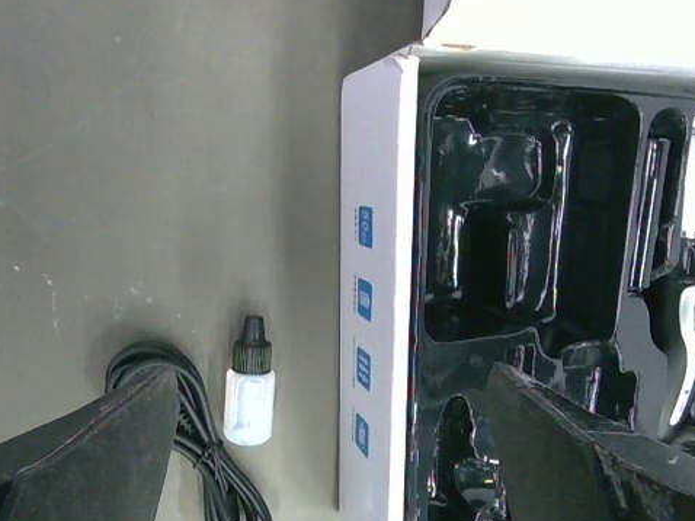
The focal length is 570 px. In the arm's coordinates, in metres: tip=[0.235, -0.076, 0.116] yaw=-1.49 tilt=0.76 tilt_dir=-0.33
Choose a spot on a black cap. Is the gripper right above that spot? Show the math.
Black cap: at (252, 355)
Where the gripper would land: (252, 315)
Error right in the image ≈ -0.001 m
Error up in the image ≈ -0.016 m
Image right, in the arm's axes = (cos(yaw), sin(yaw)) = (cos(-1.49), sin(-1.49)) = (0.081, -0.997)
Image up, in the arm's axes = (-sin(yaw), cos(yaw)) = (0.997, 0.081)
Move = error right × image right + error up × image up = -0.001 × (0.081, -0.997) + (-0.016) × (0.997, 0.081) = (-0.016, 0.000) m
Goal = tip + move = (0.235, -0.076) + (-0.016, 0.000) = (0.219, -0.076) m
Distance to move = √((-0.016)² + 0.000²) = 0.016 m
Lined up (within 0.02 m)? 0.016 < 0.02, so yes
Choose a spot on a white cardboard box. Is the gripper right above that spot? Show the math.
White cardboard box: at (375, 249)
Where the gripper would land: (252, 315)
Error right in the image ≈ 0.040 m
Error up in the image ≈ 0.029 m
Image right, in the arm's axes = (cos(yaw), sin(yaw)) = (cos(-1.49), sin(-1.49)) = (0.081, -0.997)
Image up, in the arm's axes = (-sin(yaw), cos(yaw)) = (0.997, 0.081)
Move = error right × image right + error up × image up = 0.040 × (0.081, -0.997) + 0.029 × (0.997, 0.081) = (0.032, -0.038) m
Goal = tip + move = (0.235, -0.076) + (0.032, -0.038) = (0.267, -0.114) m
Distance to move = √(0.032² + (-0.038)²) = 0.050 m
Lined up (within 0.02 m)? 0.050 ≥ 0.02, so no
